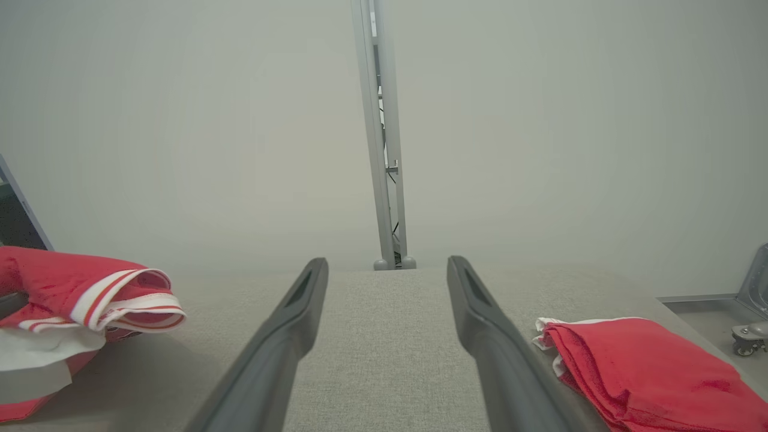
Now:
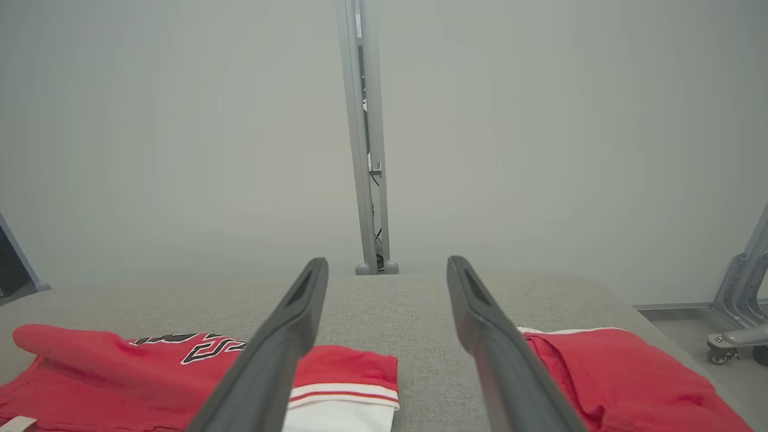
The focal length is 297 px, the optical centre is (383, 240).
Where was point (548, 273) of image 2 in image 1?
[569, 266]
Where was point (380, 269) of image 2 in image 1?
[398, 264]
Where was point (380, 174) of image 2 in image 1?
[397, 171]
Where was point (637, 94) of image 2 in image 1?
[656, 82]
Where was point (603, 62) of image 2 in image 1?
[621, 51]
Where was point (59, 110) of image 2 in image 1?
[88, 118]
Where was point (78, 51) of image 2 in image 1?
[104, 61]
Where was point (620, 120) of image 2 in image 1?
[640, 109]
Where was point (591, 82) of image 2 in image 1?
[609, 72]
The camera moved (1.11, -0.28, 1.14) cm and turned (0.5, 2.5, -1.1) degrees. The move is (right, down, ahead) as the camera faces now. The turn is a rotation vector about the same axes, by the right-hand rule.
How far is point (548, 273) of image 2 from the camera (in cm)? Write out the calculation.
Same point in image 1: (569, 266)
Lens distortion: small
Without the rotation = (569, 266) rotated by (-0.5, -2.5, 1.1) degrees = (551, 271)
Parallax in x = 551 - 548 = 3 px, too small to triangulate
Estimated depth: about 49.6 cm
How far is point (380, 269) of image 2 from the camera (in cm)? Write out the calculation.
Same point in image 1: (398, 264)
Lens distortion: small
Without the rotation = (398, 264) rotated by (-0.5, -2.5, 1.1) degrees = (385, 267)
Parallax in x = 385 - 380 = 5 px, too small to triangulate
Estimated depth: about 83.4 cm
